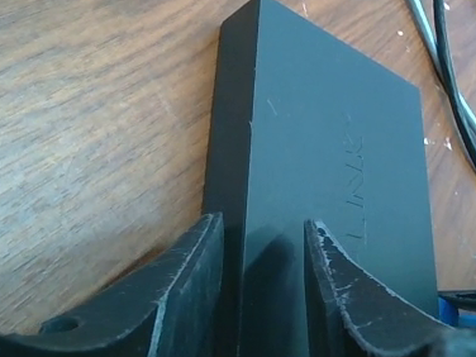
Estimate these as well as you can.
Prompt: if the hand moves 0.057 meters straight ahead, does it still fall short of the dark grey switch box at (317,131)
Response: no

Prompt: Is the dark grey switch box located at the right of the gripper, in this picture?
Response: yes

